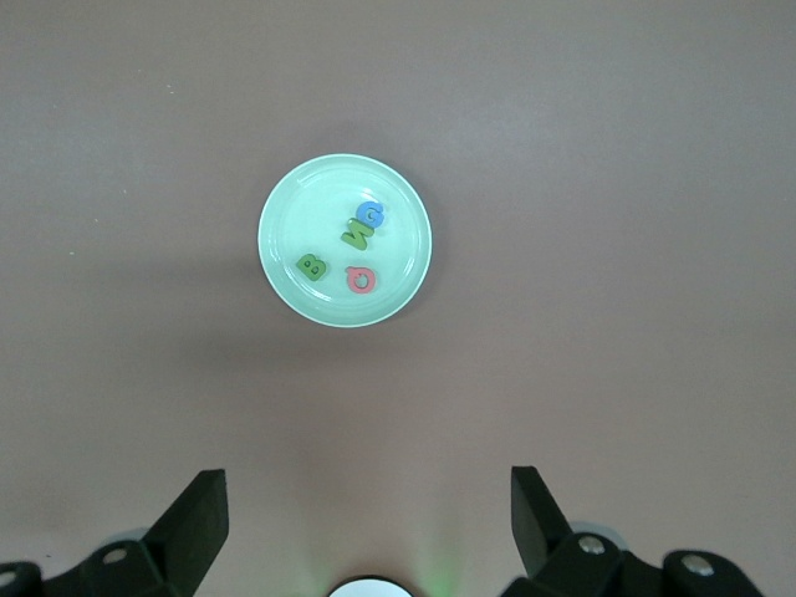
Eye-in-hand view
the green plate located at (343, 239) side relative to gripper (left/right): left
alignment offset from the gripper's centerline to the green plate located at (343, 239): left 5.2 centimetres, up 8.4 centimetres
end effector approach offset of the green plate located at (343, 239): 41.8 centimetres
